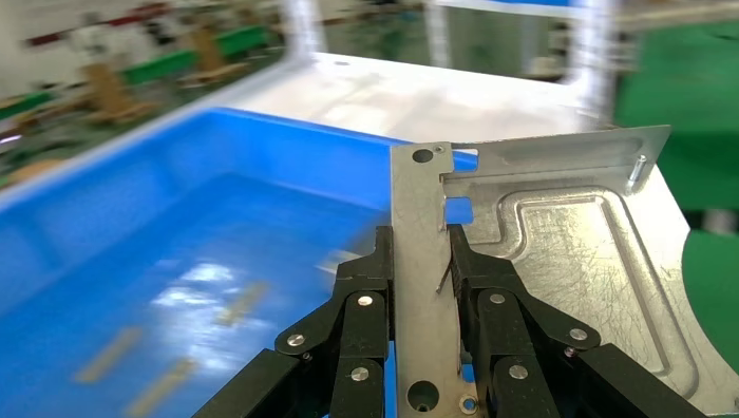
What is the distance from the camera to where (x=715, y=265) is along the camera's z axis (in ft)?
2.06

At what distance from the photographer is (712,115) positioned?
100.1cm

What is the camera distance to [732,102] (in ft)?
3.39

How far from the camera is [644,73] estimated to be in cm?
128.8

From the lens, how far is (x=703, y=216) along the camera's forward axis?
1052 millimetres

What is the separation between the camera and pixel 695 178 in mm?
1023

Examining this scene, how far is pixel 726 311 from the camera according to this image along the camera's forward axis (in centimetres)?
55.6
